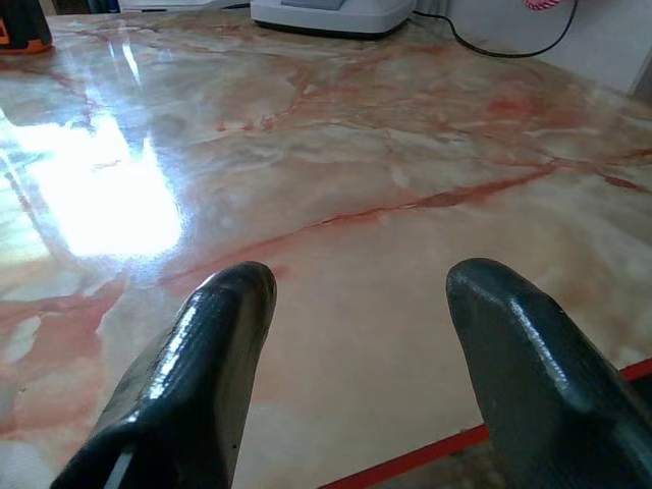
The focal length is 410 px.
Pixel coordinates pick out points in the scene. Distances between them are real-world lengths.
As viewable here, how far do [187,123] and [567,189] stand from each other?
30.0 cm

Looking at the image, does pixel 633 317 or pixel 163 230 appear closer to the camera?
pixel 633 317

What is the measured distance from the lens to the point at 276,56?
50.1cm

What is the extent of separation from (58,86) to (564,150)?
0.481m

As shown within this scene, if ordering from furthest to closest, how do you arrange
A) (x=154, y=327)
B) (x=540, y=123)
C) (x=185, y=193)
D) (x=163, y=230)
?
1. (x=540, y=123)
2. (x=185, y=193)
3. (x=163, y=230)
4. (x=154, y=327)

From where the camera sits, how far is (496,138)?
33.6 centimetres

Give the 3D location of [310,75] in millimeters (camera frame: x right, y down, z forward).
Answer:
(-17, -182, 447)

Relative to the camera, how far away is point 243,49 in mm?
521

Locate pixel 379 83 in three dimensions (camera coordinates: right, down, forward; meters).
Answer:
(0.058, -0.169, 0.432)

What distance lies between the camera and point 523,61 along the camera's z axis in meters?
0.507

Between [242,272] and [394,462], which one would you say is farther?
[394,462]

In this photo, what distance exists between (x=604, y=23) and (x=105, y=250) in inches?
24.98

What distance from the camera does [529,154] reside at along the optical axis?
314mm

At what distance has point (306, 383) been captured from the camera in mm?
163

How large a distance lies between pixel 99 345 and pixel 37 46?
0.494 metres

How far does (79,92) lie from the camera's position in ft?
1.317

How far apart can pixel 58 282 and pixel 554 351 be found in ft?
0.722

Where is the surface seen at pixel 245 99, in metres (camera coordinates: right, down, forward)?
(-0.077, -0.136, 0.390)

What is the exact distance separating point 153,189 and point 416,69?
342 mm

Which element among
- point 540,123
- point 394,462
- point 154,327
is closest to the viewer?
point 394,462

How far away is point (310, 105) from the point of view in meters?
0.382

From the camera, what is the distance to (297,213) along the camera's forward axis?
25.0cm

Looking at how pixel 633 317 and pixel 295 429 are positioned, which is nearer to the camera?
pixel 295 429
